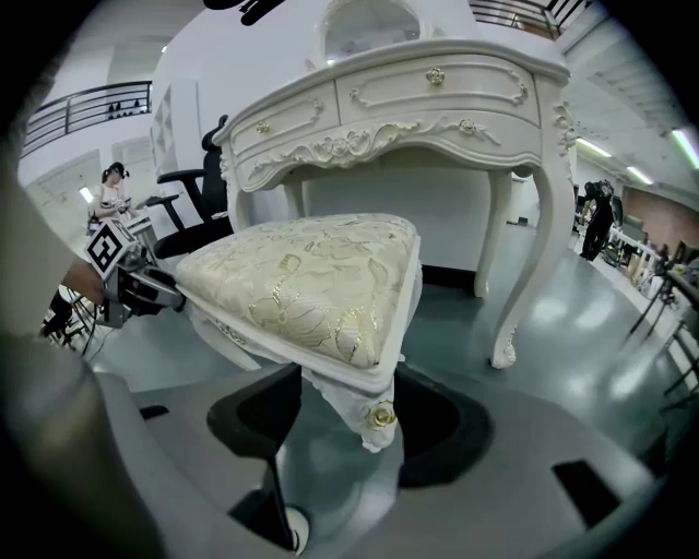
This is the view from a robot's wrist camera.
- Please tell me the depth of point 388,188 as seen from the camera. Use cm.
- about 65.7cm
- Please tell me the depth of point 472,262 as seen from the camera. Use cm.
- about 66.4cm
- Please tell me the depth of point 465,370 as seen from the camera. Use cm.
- about 40.5cm
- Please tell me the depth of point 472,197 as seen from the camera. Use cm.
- about 53.2cm
